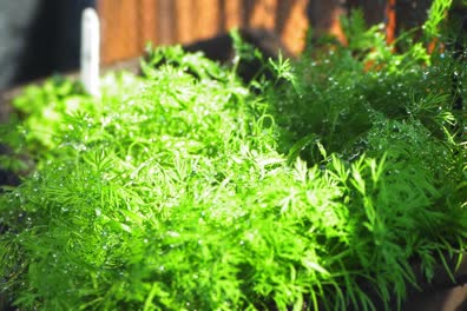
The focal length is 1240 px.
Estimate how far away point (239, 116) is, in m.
0.92
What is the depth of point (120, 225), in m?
0.82
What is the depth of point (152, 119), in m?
0.94
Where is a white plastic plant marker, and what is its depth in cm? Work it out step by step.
Pixel: (90, 51)
Endpoints: (89, 7), (93, 96)
Apparent size = sqrt((93 - 89)^2 + (96 - 7)^2) = 89 px
Physical size: about 8.0 cm
Distance from the camera = focal length * physical size / apparent size = 1240 * 8.0 / 89 = 111.5 cm
